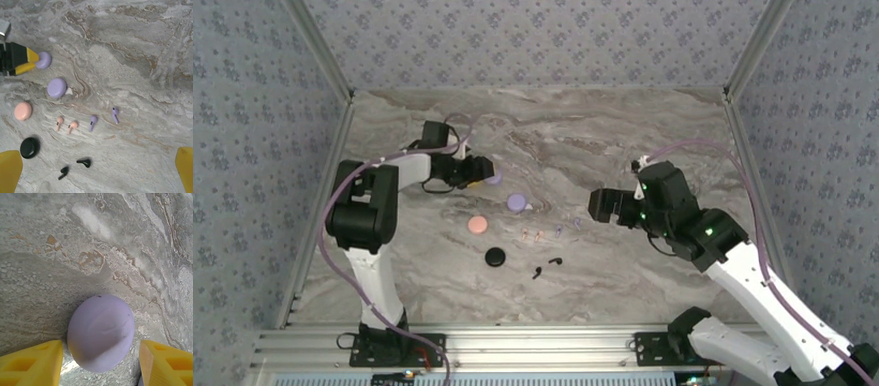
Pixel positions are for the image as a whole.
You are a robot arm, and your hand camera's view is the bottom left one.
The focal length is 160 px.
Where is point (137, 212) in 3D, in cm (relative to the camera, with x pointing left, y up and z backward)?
(-3.5, 6.6, -13.4)

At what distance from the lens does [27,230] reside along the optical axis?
8.1 centimetres

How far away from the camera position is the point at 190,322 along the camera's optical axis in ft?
0.745

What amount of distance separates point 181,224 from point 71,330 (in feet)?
0.600

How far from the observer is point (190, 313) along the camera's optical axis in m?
0.223

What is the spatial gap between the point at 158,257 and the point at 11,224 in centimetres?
13.3

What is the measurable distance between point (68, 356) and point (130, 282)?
2.96 inches

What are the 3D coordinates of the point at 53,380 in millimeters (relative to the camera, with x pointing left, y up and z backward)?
(21, -45, -78)

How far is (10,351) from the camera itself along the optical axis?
0.261 feet

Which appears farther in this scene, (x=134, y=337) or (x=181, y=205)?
(x=181, y=205)

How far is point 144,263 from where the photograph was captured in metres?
0.145

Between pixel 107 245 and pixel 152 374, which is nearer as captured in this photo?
pixel 152 374

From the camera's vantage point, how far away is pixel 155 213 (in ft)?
0.494

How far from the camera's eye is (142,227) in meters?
0.139

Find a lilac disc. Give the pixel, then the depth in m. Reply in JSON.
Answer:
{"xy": [100, 331], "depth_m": 0.091}

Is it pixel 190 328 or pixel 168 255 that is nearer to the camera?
pixel 168 255

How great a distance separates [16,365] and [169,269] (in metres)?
0.168

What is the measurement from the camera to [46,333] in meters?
0.091
